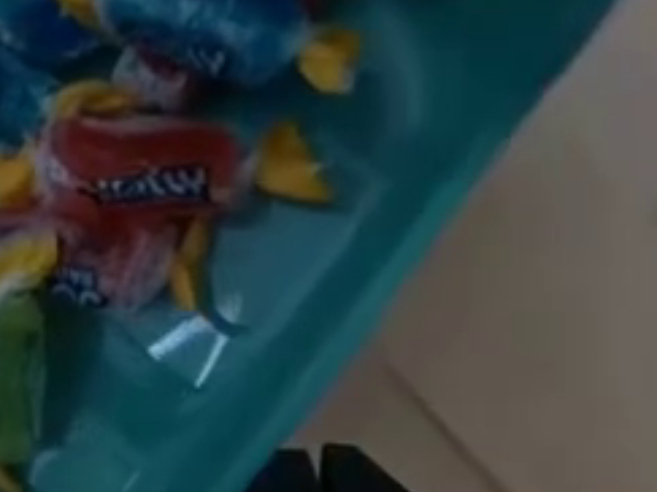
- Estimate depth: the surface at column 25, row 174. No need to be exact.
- 15 cm
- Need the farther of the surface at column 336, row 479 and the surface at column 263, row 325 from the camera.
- The surface at column 263, row 325
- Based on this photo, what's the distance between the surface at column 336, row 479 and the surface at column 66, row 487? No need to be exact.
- 8 cm
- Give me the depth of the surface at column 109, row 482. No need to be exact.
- 15 cm
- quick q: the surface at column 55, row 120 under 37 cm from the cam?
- Yes
